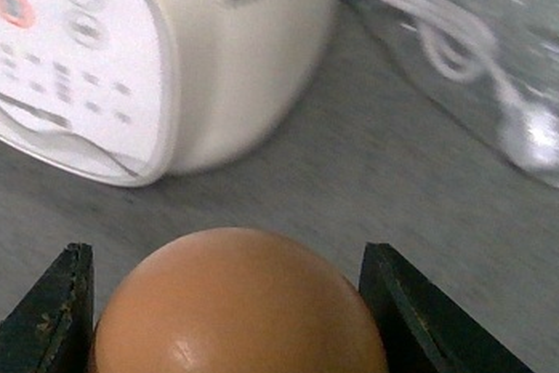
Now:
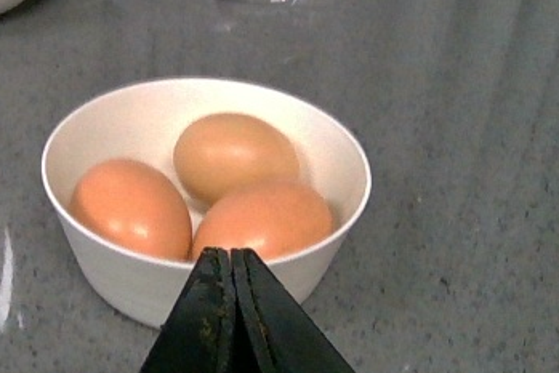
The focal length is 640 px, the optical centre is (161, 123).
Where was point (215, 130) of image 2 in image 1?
out of view
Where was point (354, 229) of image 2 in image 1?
out of view
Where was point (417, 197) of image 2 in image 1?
out of view
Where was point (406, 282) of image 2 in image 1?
out of view
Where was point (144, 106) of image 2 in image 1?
out of view
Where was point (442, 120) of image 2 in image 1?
out of view
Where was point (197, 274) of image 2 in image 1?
on the gripper
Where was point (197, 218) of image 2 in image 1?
out of view
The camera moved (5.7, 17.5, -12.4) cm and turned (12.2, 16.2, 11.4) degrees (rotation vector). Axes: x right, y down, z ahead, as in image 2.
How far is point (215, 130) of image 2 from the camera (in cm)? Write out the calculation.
Same point in image 1: out of view, so can't triangulate
Depth ≈ 25.8 cm
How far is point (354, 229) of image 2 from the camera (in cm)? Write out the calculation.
Same point in image 1: out of view, so can't triangulate
Depth ≈ 27.1 cm
